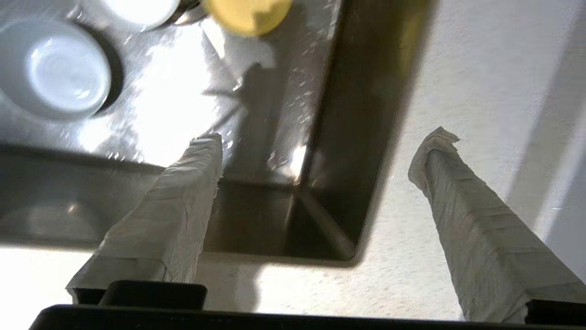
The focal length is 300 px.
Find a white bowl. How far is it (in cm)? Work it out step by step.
Position in the image: (56, 77)
Opposite edges: (55, 21), (55, 118)
Size in the image = 118 - 21 = 97 px
Actual size ~ 11.9 cm
Distance = focal length * actual size / size in the image = 300 * 11.9 / 97 = 36.8 cm
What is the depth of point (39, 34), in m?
0.354
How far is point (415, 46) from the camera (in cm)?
27.7
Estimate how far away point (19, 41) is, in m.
0.351
